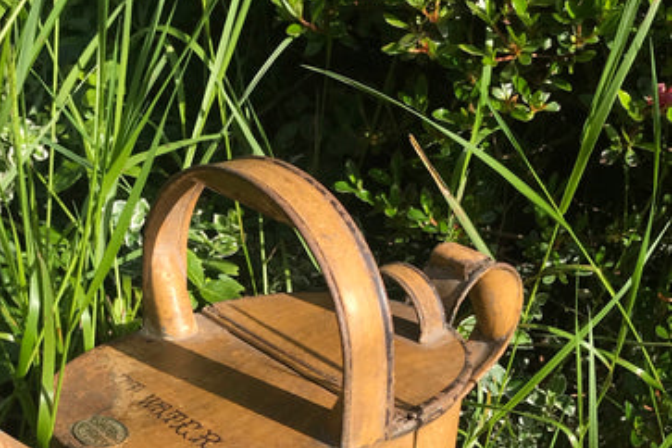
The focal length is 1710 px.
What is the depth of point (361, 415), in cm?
91.3
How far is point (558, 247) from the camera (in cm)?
130.2
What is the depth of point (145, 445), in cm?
93.9
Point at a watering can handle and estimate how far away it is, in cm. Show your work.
Position in the image: (328, 254)
Edge pixels: (173, 180), (391, 373)
Size in the image = √((391 - 173)² + (373 - 180)²) = 291 px
Physical size ≈ 15.4 cm
Distance = focal length × physical size / size in the image = 1710 × 15.4 / 291 = 90.5 cm
